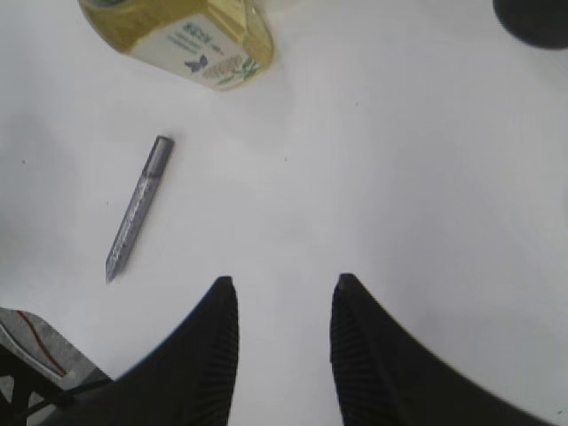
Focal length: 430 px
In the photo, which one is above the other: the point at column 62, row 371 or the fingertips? In the photo, the fingertips are above the point at column 62, row 371.
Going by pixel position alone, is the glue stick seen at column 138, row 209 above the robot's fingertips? Yes.
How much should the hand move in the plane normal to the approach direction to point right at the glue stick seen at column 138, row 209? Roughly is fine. The in-plane displacement from the gripper axis to the glue stick seen at column 138, row 209 amounts to 11 cm to the left and 8 cm down.
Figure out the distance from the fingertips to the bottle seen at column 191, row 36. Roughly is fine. It's 16 cm.
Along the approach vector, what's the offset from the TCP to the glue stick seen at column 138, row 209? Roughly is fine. The glue stick seen at column 138, row 209: 21 cm.
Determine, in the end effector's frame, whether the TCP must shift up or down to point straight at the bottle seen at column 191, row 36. To aim directly at the bottle seen at column 191, row 36, the end effector must shift, in its own frame, up.
